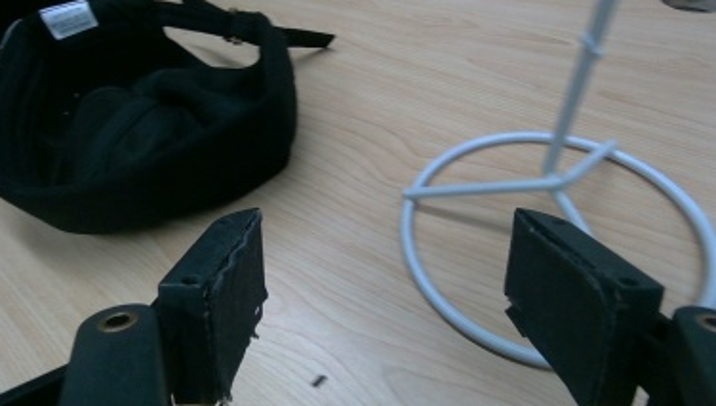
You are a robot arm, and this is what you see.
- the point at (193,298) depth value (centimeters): 6.6
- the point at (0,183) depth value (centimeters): 19.8
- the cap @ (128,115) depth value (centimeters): 24.1
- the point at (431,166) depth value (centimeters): 22.6
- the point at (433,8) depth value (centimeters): 36.4
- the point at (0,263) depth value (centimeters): 22.0
